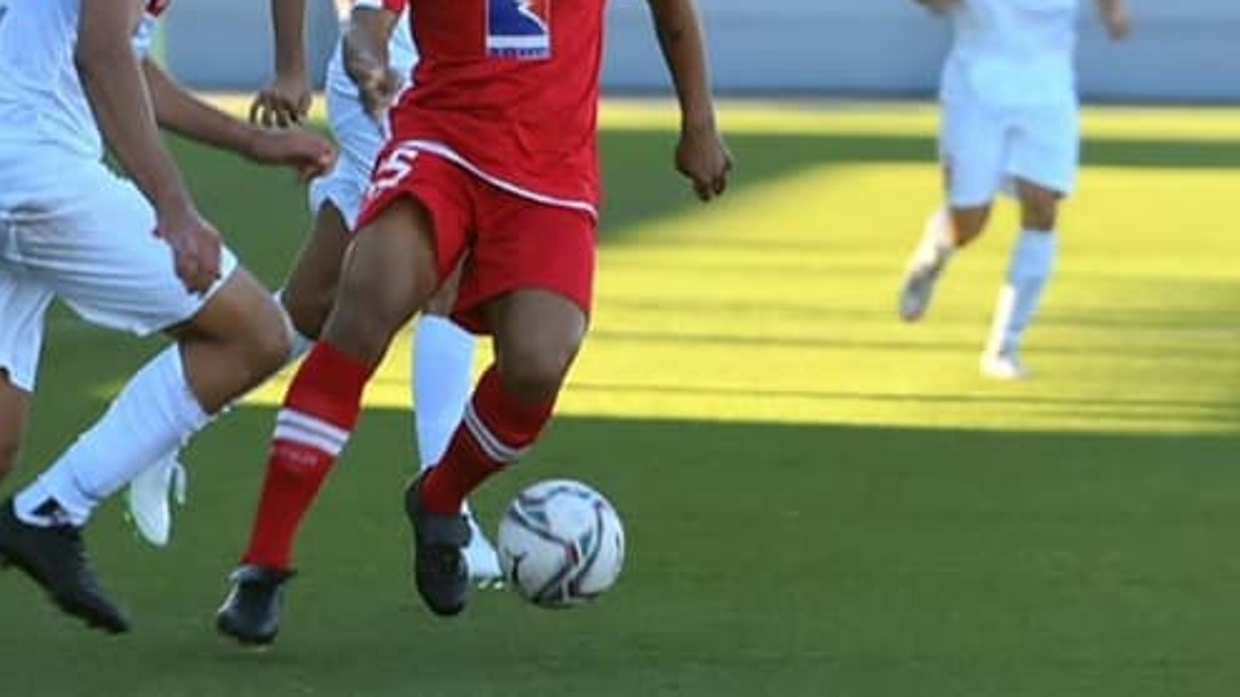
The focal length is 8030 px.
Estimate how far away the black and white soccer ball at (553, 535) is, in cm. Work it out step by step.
Endpoints: (496, 542), (626, 542)
True size: about 28.0 cm
Apparent size = 626 - 496 = 130 px
Distance from the camera = focal length * true size / apparent size = 8030 * 28.0 / 130 = 1729.5 cm
